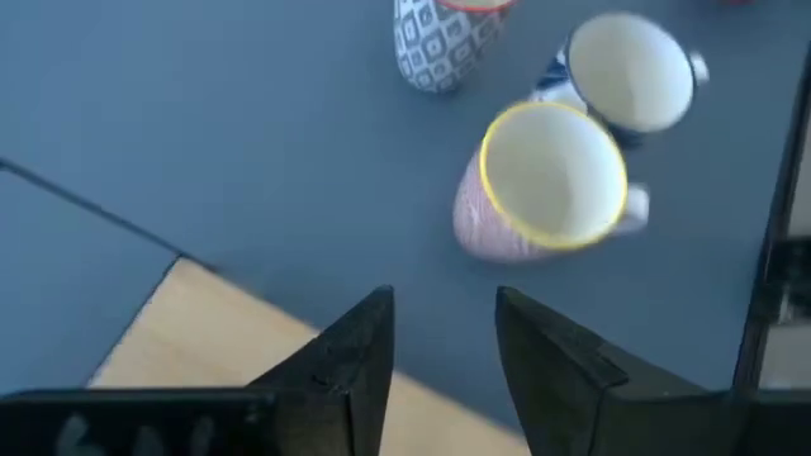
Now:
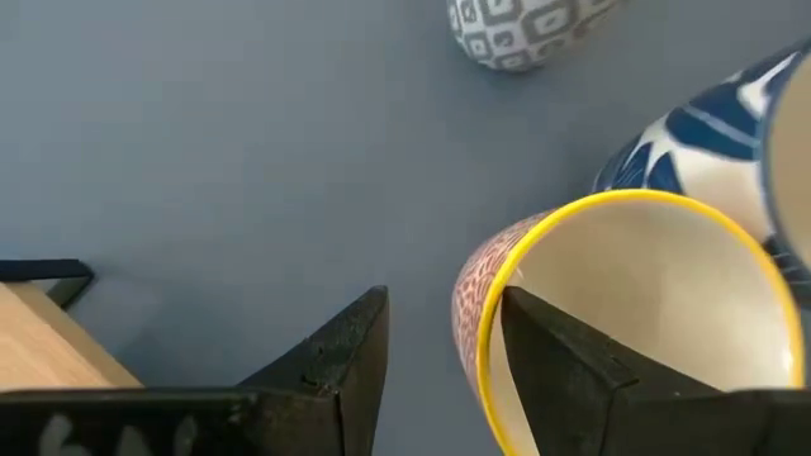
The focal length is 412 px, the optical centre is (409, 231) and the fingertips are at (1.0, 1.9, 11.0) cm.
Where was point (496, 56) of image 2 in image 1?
[436, 82]
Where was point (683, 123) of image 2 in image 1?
[543, 81]
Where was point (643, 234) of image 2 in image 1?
[540, 137]
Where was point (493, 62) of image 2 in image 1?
[435, 87]
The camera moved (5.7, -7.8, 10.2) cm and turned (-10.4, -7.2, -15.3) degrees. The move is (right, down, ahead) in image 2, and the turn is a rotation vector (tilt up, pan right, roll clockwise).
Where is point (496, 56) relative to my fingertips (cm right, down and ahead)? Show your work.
Same point in image 1: (436, 82)
Lens distortion: small
Corrected for the turn = (436, 82) rotated by (10.4, 7.2, 15.3) degrees = (547, 8)
Shift in x = 547 − 496 = 51 px
Pixels from centre = 547 − 409 = 138 px
Depth = (focal length × move right − pixels from centre × move ahead) / shift = (412 × 5.7 − 138 × 10.2) / 51 = (2348.4 − 1407.6) / 51 = 940.8 / 51 = 18.4 cm
Right of the camera = (x − centre x) × depth / focal length = (496 − 409) × 18.4 / 412 = 3.9 cm
Down from the camera = (y − centre y) × depth / focal length = (56 − 231) × 18.4 / 412 = -7.8 cm
Offset = (right, down, depth) − fingertips = (3.9, -7.8, 18.4) − (1.0, 1.9, 11.0) = (2.9, -9.7, 7.4) cm
Between the fingers? no
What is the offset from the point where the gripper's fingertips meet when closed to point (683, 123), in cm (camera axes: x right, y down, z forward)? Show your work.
Same point in image 1: (543, 81)
Lens distortion: small
Corrected for the turn = (543, 81) rotated by (10.4, 7.2, 15.3) degrees = (668, 34)
Shift in y = 34 − 123 = -89 px
Pixels from centre = 34 − 231 = -197 px
Depth = (focal length × move down − pixels from centre × move ahead) / shift = (412 × (-7.8) − (-197) × 10.2) / (-89) = (-3213.6 − (-2009.4)) / (-89) = -1204.2 / (-89) = 13.5 cm
Right of the camera = (x − centre x) × depth / focal length = (683 − 409) × 13.5 / 412 = 9.0 cm
Down from the camera = (y − centre y) × depth / focal length = (123 − 231) × 13.5 / 412 = -3.5 cm
Offset = (right, down, depth) − fingertips = (9.0, -3.5, 13.5) − (1.0, 1.9, 11.0) = (8.0, -5.4, 2.5) cm
Between the fingers? no
